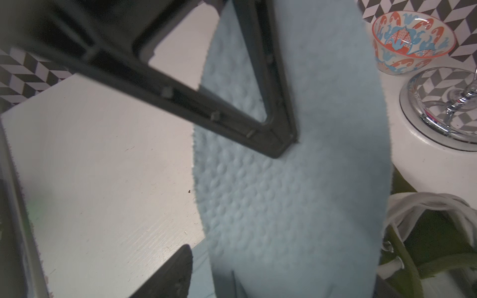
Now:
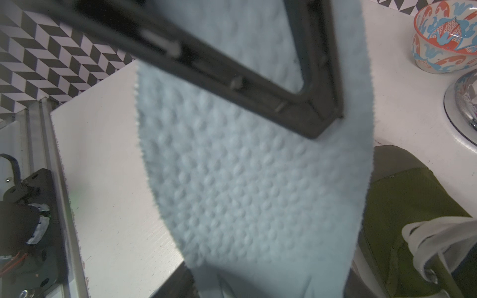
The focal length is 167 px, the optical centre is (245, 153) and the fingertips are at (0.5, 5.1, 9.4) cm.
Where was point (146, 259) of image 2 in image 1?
[120, 265]
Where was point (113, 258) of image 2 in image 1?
[81, 269]
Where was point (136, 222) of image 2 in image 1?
[108, 228]
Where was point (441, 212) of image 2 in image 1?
[396, 192]
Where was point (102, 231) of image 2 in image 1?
[68, 241]
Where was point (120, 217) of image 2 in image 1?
[89, 224]
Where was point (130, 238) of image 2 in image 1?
[102, 245]
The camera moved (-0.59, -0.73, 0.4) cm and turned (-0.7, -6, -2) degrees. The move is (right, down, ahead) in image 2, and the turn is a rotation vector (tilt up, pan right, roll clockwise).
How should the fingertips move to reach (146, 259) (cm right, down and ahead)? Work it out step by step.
Same point in image 1: (120, 265)
Lens distortion: small
Corrected for the turn = (120, 265) rotated by (0.7, 6, 2) degrees = (143, 251)
Disparity in y = 251 - 259 = -8 px, too small to triangulate
Depth by eye ~ 21.4 cm
Right of the camera ~ -12.8 cm
Down from the camera ~ 12.7 cm
Offset = (right, down, depth) - fingertips = (-12.8, 12.7, 21.4) - (0.5, 5.1, 9.4) = (-13.3, 7.6, 12.0) cm
Between the fingers? no
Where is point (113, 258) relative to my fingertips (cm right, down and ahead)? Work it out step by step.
Same point in image 1: (81, 269)
Lens distortion: small
Corrected for the turn = (81, 269) rotated by (0.7, 6, 2) degrees = (110, 251)
Disparity in y = 251 - 258 = -7 px, too small to triangulate
Depth by eye ~ 22.0 cm
Right of the camera ~ -17.5 cm
Down from the camera ~ 13.0 cm
Offset = (right, down, depth) - fingertips = (-17.5, 13.0, 22.0) - (0.5, 5.1, 9.4) = (-18.0, 7.9, 12.6) cm
Between the fingers? no
